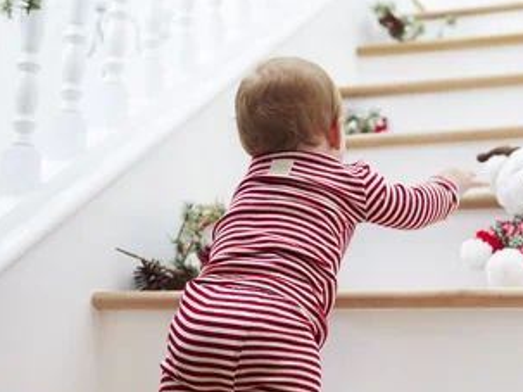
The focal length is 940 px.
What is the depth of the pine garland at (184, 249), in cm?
176.9
